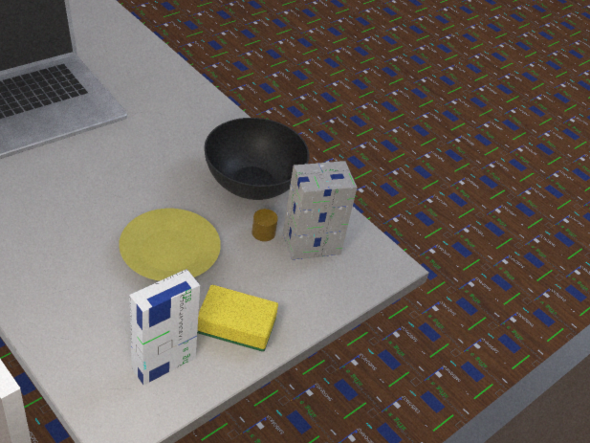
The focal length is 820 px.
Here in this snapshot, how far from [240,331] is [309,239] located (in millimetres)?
219

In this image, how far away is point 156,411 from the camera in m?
1.158

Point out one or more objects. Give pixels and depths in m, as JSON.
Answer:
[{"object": "sponge", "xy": [237, 318], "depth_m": 1.245}, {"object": "bowl", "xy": [254, 157], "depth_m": 1.554}, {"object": "cylinder", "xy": [264, 225], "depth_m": 1.391}, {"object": "box", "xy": [318, 210], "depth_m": 1.320}]

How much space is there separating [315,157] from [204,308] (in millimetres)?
1456

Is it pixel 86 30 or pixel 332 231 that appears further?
pixel 86 30

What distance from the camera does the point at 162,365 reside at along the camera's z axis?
3.878ft

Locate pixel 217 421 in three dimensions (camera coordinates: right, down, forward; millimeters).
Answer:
(-183, 472, 1927)

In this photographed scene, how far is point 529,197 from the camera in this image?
2.640 metres

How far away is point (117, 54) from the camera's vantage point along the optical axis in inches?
69.11

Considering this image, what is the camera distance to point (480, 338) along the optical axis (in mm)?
2203

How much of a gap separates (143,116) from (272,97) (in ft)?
4.175

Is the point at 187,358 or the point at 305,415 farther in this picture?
the point at 305,415

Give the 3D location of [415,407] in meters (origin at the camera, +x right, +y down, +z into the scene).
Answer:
(0.299, 0.460, 2.023)

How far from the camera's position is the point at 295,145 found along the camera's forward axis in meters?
1.523

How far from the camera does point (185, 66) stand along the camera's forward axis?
1.754m

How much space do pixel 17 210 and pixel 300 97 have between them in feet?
5.286

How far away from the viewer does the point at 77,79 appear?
5.431ft

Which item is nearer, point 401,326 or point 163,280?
point 163,280
